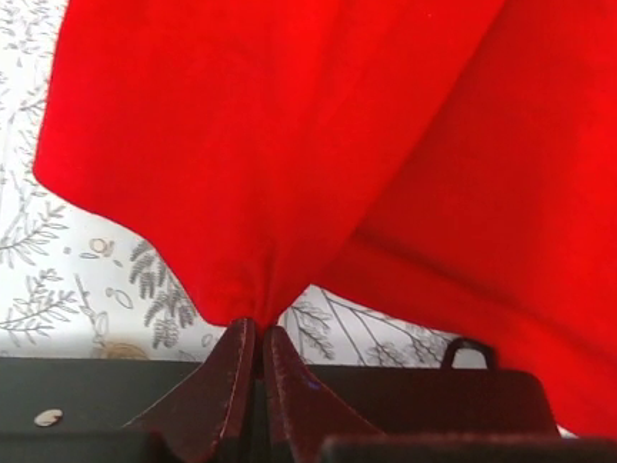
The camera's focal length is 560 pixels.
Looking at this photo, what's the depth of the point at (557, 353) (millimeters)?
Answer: 190
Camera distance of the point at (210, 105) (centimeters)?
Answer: 17.4
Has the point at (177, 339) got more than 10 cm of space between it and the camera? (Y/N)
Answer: Y
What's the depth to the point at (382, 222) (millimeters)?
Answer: 182
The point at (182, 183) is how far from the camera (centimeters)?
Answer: 18.0
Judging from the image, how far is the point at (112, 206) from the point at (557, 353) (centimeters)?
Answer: 15.9
